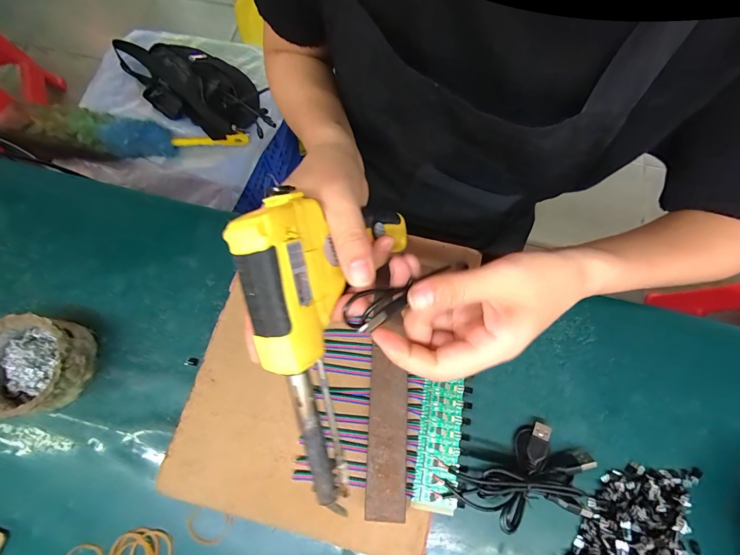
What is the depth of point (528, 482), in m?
0.253
